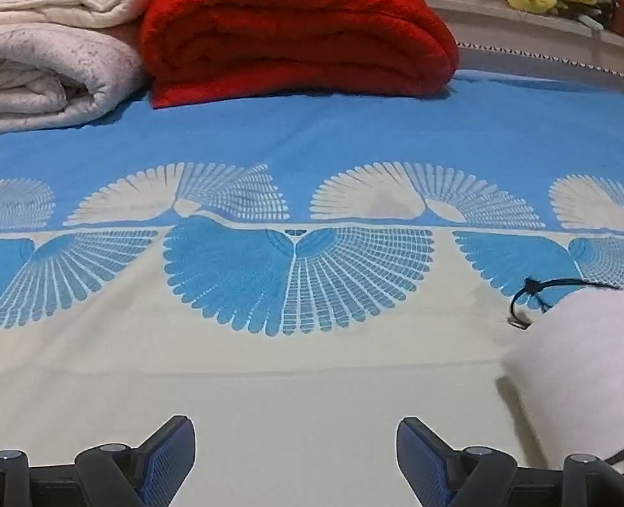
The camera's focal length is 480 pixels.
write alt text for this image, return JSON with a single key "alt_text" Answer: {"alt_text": "Robot gripper view of a blue and off-white patterned sheet with folded bedding at the back and a pale item with a black cord on the right"}
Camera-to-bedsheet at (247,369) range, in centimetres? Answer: 35.7 centimeters
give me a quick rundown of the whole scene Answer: The gripper's two dark fingers are open over a blue and off-white sheet printed with fan-shaped patterns. Folded bedding, including a red piece, sits along the back at the left and middle. A pale, soft-looking item with a black cord is at the right edge, and something yellow shows in the top right corner.
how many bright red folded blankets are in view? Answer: There is one bright red folded blanket.
